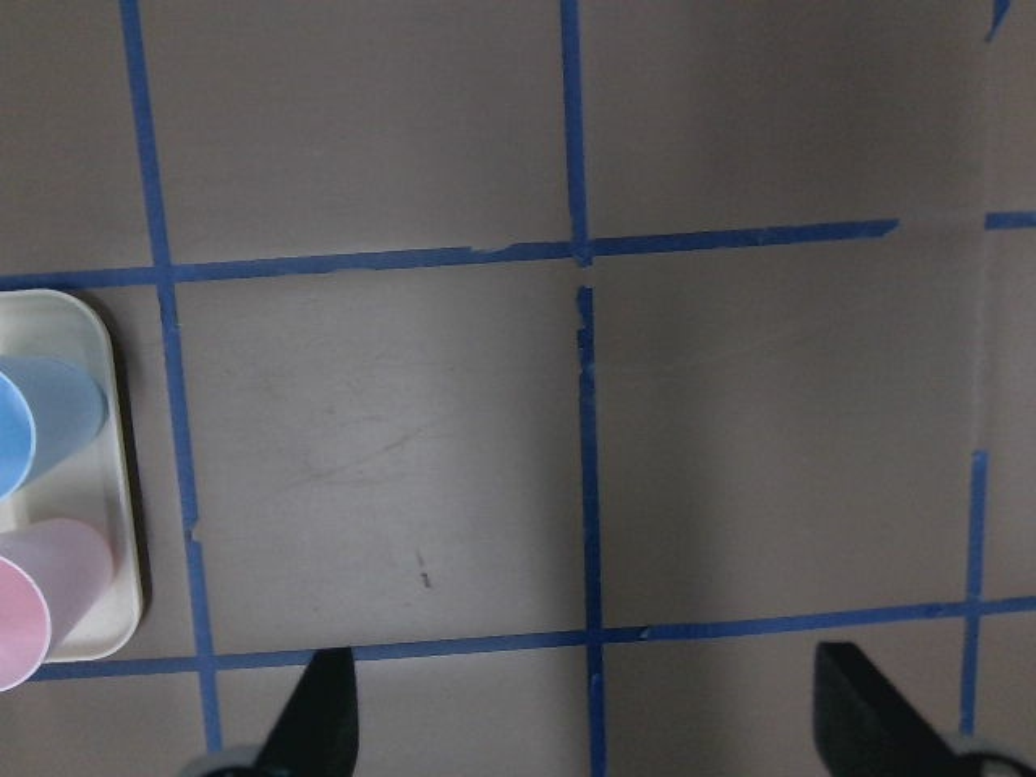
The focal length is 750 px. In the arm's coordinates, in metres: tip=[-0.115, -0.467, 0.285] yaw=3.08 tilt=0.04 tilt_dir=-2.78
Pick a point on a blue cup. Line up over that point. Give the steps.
Blue cup: at (52, 403)
Spot straight below the gripper: (529, 440)
Offset right in the image ~ -0.246 m
Offset up in the image ~ 0.036 m
Image right, in the arm's axes = (cos(yaw), sin(yaw)) = (cos(3.08), sin(3.08)) = (-0.998, 0.062)
Image up, in the arm's axes = (-sin(yaw), cos(yaw)) = (-0.062, -0.998)
Move = offset right * image right + offset up * image up = -0.246 * (-0.998, 0.062) + 0.036 * (-0.062, -0.998) = (0.243, -0.051) m
New position = tip + move = (-0.115, -0.467) + (0.243, -0.051) = (0.128, -0.518) m
Distance to move = sqrt(0.243**2 + (-0.051)**2) = 0.248 m
Lined up before the move (within 0.02 m)? 0.248 >= 0.02, so no
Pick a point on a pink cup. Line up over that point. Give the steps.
Pink cup: at (55, 562)
Spot straight below the gripper: (529, 440)
Offset right in the image ~ -0.253 m
Offset up in the image ~ -0.049 m
Image right, in the arm's axes = (cos(yaw), sin(yaw)) = (cos(3.08), sin(3.08)) = (-0.998, 0.062)
Image up, in the arm's axes = (-sin(yaw), cos(yaw)) = (-0.062, -0.998)
Move = offset right * image right + offset up * image up = -0.253 * (-0.998, 0.062) + (-0.049) * (-0.062, -0.998) = (0.256, 0.033) m
New position = tip + move = (-0.115, -0.467) + (0.256, 0.033) = (0.141, -0.434) m
Distance to move = sqrt(0.256**2 + 0.033**2) = 0.258 m
Lined up before the move (within 0.02 m)? 0.258 >= 0.02, so no
